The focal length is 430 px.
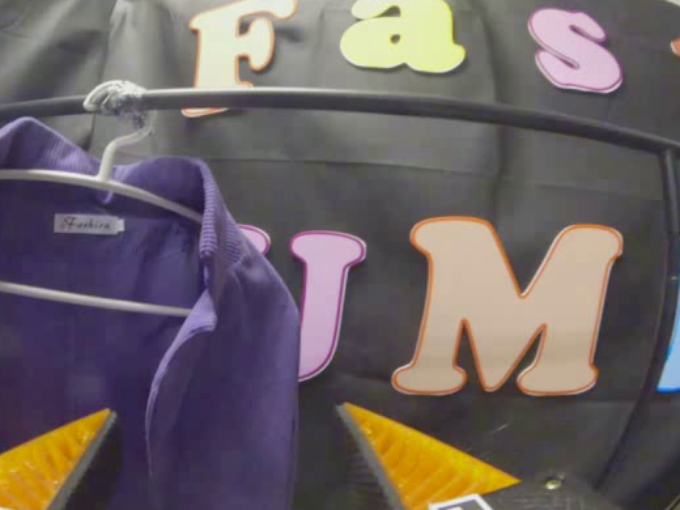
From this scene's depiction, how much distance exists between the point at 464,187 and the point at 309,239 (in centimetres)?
26.8

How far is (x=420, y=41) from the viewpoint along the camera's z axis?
0.718m

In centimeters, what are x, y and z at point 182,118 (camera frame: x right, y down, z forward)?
(-31.0, -32.1, 76.8)

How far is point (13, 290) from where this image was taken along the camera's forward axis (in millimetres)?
204

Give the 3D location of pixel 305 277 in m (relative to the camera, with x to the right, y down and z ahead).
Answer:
(-0.055, 0.042, 0.670)

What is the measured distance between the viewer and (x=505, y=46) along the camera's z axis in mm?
692

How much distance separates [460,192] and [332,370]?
14.55 inches

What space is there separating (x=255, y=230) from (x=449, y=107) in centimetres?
48.1

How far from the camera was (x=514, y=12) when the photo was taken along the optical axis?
70.6 cm

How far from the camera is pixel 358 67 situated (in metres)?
0.728

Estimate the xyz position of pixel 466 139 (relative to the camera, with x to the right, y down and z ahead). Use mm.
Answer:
(218, -209, 651)

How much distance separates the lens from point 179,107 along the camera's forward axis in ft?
0.915

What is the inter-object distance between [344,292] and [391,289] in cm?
7.5

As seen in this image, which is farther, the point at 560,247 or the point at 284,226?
the point at 284,226

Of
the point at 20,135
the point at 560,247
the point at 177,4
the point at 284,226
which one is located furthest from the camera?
the point at 177,4

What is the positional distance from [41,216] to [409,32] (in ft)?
2.537

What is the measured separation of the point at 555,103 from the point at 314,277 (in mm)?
569

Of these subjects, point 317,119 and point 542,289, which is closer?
point 542,289

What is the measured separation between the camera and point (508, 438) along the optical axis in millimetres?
584

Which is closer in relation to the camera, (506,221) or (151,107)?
(151,107)

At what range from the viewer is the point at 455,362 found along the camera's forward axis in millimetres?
609

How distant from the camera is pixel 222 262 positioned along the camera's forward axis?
0.930ft

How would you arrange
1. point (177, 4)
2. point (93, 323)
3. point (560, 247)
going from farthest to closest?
1. point (177, 4)
2. point (560, 247)
3. point (93, 323)
